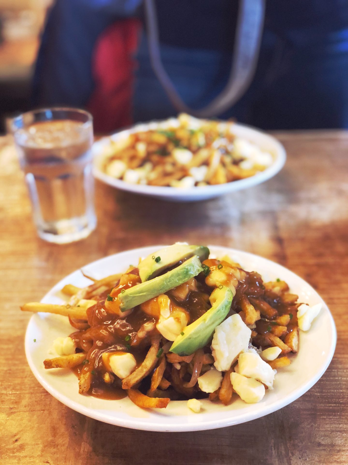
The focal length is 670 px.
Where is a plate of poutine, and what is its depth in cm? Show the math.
Position in the image: (179, 338)
Edge pixels: (26, 343), (334, 333)
Span in the image = √((334 - 26)² + (343 - 333)²) = 308 px
Real span ≈ 23.0 cm
Distance from the camera = focal length · real span / span in the image = 670 · 23.0 / 308 = 50.0 cm
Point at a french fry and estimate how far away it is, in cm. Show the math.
Position in the image: (56, 309)
Edge pixels: (21, 306), (86, 313)
Span in the image = √((86 - 21)² + (313 - 306)²) = 65 px
Real span ≈ 5.3 cm
Distance from the camera = focal length · real span / span in the image = 670 · 5.3 / 65 = 54.6 cm
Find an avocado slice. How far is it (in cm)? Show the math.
Position in the image: (160, 284)
Edge pixels: (120, 304), (200, 263)
Span in the image = √((200 - 120)² + (304 - 263)²) = 90 px
Real span ≈ 6.7 cm
Distance from the camera = focal length · real span / span in the image = 670 · 6.7 / 90 = 49.9 cm
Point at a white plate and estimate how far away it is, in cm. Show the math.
Position in the image: (178, 410)
Edge pixels: (27, 359), (331, 354)
Span in the image = √((331 - 27)² + (359 - 354)²) = 304 px
Real span ≈ 22.2 cm
Distance from the camera = focal length · real span / span in the image = 670 · 22.2 / 304 = 48.9 cm
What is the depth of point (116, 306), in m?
0.502
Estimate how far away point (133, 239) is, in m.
0.779
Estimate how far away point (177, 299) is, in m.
0.502
